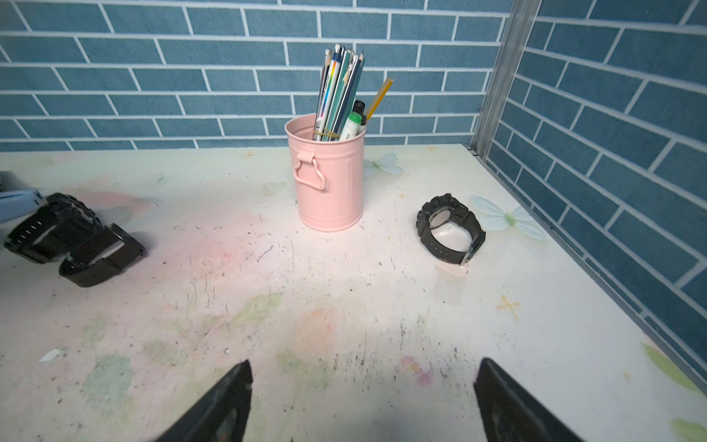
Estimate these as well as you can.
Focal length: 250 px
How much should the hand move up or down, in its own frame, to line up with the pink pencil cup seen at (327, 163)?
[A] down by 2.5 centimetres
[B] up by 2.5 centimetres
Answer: B
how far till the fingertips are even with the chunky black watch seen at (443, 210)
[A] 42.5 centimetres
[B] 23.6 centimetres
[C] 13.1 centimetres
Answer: B
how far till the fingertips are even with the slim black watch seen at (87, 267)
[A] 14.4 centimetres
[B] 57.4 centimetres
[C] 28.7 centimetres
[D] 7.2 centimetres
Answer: A
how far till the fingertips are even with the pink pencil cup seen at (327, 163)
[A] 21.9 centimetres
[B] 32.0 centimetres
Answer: A
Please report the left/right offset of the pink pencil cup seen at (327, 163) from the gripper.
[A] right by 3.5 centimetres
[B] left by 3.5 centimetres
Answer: B
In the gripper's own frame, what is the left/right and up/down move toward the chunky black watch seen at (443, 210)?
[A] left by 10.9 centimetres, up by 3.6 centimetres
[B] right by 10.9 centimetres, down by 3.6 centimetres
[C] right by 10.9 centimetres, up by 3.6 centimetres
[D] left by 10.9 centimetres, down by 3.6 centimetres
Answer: B
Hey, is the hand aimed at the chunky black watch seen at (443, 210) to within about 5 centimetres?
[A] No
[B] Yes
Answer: A
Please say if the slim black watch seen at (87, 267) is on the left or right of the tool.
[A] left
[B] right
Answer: A
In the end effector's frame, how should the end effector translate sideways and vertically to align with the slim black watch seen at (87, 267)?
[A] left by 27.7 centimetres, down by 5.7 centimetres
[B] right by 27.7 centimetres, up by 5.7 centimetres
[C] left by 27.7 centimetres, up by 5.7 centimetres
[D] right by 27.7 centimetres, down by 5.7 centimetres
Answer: A
